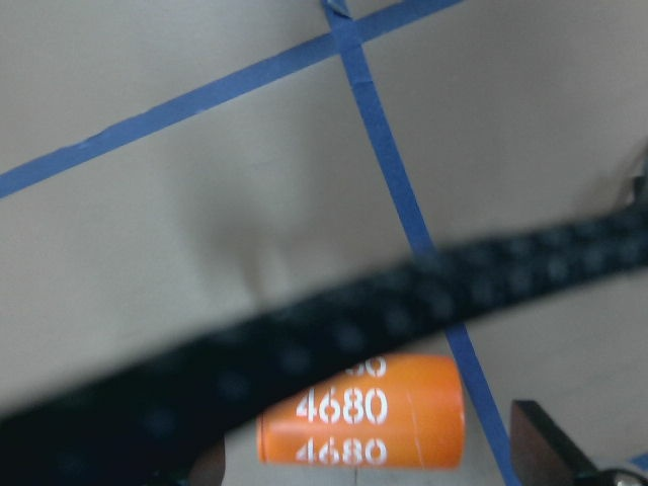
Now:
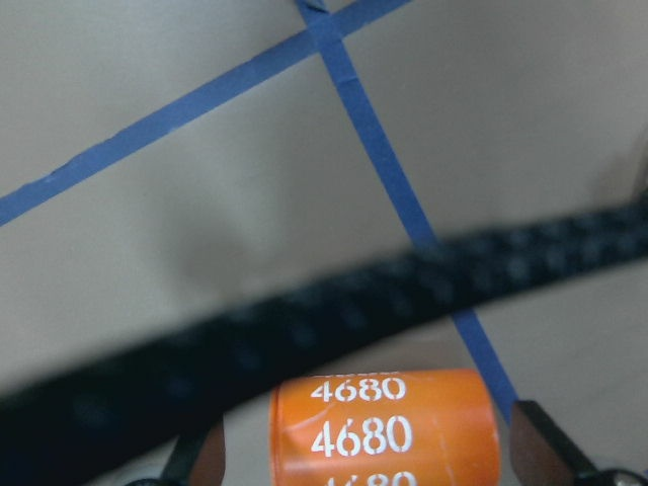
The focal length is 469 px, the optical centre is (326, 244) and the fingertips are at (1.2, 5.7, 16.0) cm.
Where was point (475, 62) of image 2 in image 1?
[480, 76]
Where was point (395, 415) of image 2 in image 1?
[374, 389]
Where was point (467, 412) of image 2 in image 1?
[439, 393]
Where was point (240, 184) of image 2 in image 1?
[257, 167]
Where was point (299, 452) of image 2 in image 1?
[284, 413]
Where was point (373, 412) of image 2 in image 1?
[354, 384]
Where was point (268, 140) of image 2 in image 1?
[286, 129]
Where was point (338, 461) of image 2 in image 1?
[319, 425]
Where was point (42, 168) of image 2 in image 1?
[78, 134]
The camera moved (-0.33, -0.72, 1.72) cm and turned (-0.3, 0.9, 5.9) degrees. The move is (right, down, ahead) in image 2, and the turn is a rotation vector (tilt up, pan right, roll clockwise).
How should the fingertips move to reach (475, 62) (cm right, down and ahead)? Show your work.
In image 1: (480, 76)
Lens distortion: small
With the camera's turn undone = (480, 76) rotated by (0.3, -0.9, -5.9) degrees = (454, 59)
Disparity in x = 454 - 475 = -21 px
Pixels from centre = 454 - 326 = 128 px
Depth = (focal length × move right - pixels from centre × move ahead) / disparity = (469 × (-0.33) - 128 × 1.72) / (-21) = (-154.77 - 220.16) / (-21) = -374.93 / (-21) = 17.9 cm
Right of the camera = (x - centre x) × depth / focal length = (475 - 326) × 17.9 / 469 = 5.7 cm
Down from the camera = (y - centre y) × depth / focal length = (62 - 244) × 17.9 / 469 = -6.9 cm
From the fingertips = (right, down, depth) - fingertips = (5.7, -6.9, 17.9) - (1.2, 5.7, 16.0) = (4.5, -12.6, 1.9) cm
Would the fingertips close on that exact spot? no
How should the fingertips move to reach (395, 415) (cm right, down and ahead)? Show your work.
In image 1: (374, 389)
Lens distortion: small
With the camera's turn undone = (374, 389) rotated by (0.3, -0.9, -5.9) degrees = (381, 381)
Disparity in y = 381 - 415 = -34 px
Pixels from centre = 381 - 244 = 137 px
Depth = (focal length × move down - pixels from centre × move ahead) / disparity = (469 × (-0.72) - 137 × 1.72) / (-34) = (-337.68 - 235.64) / (-34) = -573.32 / (-34) = 16.9 cm
Right of the camera = (x - centre x) × depth / focal length = (395 - 326) × 16.9 / 469 = 2.5 cm
Down from the camera = (y - centre y) × depth / focal length = (415 - 244) × 16.9 / 469 = 6.2 cm
From the fingertips = (right, down, depth) - fingertips = (2.5, 6.2, 16.9) - (1.2, 5.7, 16.0) = (1.3, 0.5, 0.9) cm
Would the fingertips close on that exact spot? maybe
